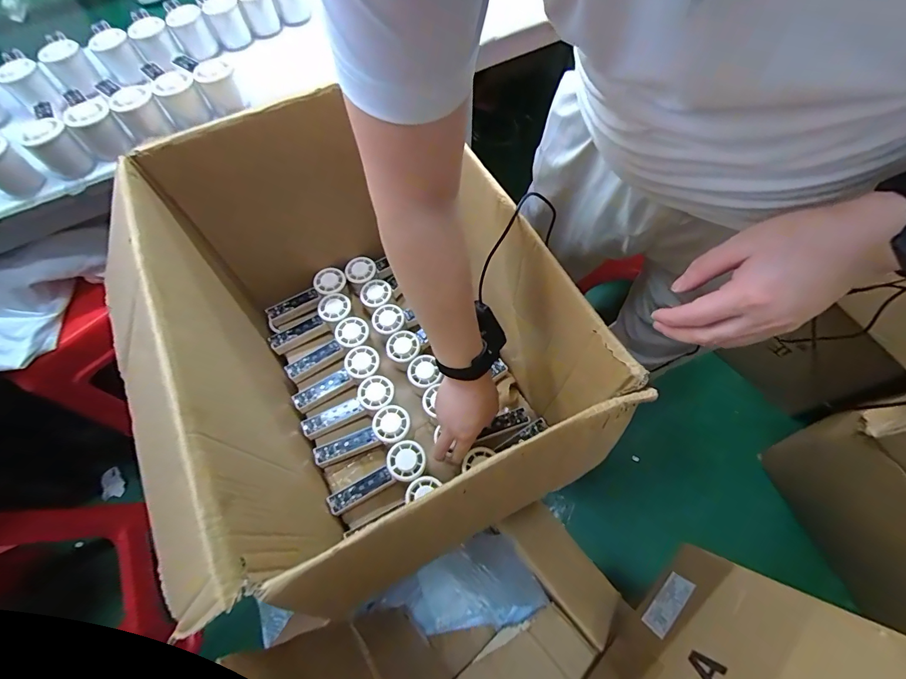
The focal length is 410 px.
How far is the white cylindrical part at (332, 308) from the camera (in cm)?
72.2
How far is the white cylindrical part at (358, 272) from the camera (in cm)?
77.4
